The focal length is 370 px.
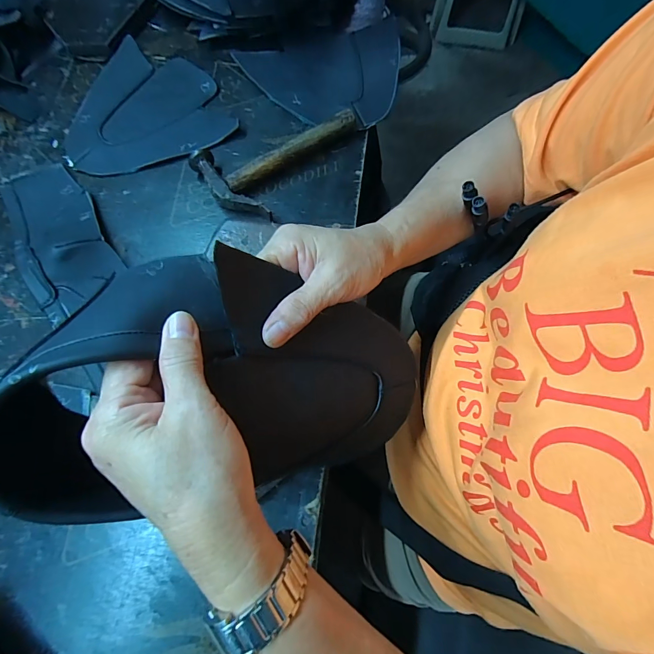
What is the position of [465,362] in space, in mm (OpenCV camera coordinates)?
(112, 29, 297)

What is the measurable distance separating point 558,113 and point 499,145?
0.05 meters

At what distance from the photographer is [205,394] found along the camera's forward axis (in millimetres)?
177

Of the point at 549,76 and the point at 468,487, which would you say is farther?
the point at 549,76

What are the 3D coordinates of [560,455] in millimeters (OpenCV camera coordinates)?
(120, 66, 188)

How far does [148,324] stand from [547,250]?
244 mm

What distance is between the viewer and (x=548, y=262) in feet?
0.75

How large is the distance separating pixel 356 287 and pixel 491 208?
0.16m

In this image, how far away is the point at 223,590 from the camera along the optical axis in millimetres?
154

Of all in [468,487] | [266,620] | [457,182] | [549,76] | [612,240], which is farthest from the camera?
[549,76]

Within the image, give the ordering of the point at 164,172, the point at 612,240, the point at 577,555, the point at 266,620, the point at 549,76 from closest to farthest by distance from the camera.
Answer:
the point at 266,620
the point at 577,555
the point at 612,240
the point at 164,172
the point at 549,76

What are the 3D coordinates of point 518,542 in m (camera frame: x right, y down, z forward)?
(0.109, 0.123, 0.208)

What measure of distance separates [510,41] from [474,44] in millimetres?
129

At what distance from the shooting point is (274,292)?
24.2 cm

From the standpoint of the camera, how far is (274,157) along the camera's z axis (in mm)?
413

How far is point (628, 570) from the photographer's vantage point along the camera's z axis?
0.16 m

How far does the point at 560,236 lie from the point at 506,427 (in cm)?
12.4

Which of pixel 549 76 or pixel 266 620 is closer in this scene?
pixel 266 620

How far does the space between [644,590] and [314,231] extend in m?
0.24

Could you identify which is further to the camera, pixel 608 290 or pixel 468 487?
pixel 468 487

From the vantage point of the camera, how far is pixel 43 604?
0.29 metres

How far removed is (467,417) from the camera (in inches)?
11.25

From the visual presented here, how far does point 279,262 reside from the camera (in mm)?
245
